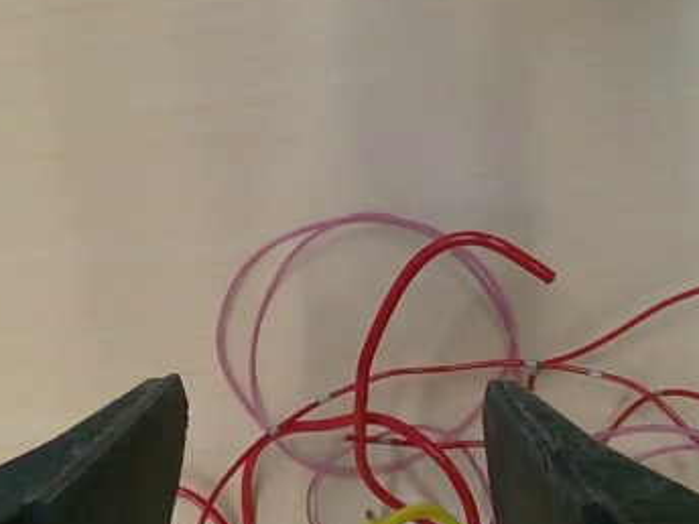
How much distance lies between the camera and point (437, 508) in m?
0.104

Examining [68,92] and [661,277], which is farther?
[68,92]

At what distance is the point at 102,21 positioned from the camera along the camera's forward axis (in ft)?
0.765

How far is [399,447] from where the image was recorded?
20.6 cm

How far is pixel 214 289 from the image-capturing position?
222 millimetres

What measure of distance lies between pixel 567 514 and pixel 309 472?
0.139 meters

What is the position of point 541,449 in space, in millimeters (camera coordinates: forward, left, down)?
(100, -25, 24)

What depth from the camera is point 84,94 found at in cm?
23.4

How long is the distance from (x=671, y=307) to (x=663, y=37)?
2.55 inches

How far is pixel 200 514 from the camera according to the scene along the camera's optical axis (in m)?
0.102

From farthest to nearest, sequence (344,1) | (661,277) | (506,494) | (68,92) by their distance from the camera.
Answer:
(68,92) → (344,1) → (661,277) → (506,494)

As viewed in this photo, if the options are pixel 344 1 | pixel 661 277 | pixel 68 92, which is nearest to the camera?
pixel 661 277

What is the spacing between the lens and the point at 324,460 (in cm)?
21.1

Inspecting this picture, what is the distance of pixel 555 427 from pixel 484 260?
9.2cm

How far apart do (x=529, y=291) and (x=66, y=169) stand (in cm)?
13.8

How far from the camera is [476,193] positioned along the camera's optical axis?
0.203 meters

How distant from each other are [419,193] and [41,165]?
114 millimetres

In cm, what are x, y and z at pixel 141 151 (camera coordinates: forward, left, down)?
(22.9, 5.9, -3.1)

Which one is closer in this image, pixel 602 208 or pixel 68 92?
pixel 602 208

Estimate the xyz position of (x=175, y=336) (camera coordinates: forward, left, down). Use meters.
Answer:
(0.225, 0.049, 0.021)

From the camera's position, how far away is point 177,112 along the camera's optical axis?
0.742 ft

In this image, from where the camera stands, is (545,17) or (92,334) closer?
(545,17)

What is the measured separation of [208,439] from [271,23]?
5.58 inches
